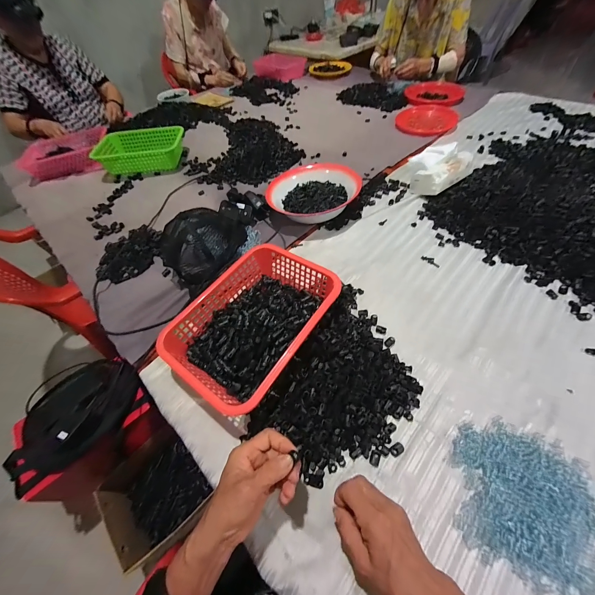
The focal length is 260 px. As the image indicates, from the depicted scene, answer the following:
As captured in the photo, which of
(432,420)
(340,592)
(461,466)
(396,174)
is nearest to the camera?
(340,592)

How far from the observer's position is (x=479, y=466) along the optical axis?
0.371 m

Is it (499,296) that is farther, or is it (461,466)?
(499,296)

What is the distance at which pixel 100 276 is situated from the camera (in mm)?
628

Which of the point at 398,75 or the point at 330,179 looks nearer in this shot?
the point at 330,179

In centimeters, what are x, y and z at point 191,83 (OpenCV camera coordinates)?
(-61.9, -124.4, 153.7)

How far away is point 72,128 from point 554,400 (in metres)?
2.013

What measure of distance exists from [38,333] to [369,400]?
1.333 meters

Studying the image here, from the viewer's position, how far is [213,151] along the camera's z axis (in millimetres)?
1006

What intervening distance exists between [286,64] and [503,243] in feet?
5.364

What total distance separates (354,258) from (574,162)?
2.345 feet

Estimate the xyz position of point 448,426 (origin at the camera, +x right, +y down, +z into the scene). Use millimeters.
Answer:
(232, 198, 405)

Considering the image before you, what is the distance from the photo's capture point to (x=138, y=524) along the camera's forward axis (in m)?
0.691

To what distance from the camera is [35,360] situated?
1070mm

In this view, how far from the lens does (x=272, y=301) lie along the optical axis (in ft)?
1.752

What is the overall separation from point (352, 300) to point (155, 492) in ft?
2.464

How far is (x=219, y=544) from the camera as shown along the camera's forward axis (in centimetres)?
26.7

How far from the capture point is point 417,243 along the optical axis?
2.130ft

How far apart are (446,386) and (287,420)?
27.2 centimetres

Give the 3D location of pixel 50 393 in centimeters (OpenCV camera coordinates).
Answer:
(-64.3, 25.0, 68.8)

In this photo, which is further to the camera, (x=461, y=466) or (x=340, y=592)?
(x=461, y=466)

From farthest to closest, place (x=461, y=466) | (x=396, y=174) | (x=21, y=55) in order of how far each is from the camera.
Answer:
(x=21, y=55) > (x=396, y=174) > (x=461, y=466)

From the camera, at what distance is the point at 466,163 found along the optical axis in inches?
27.90
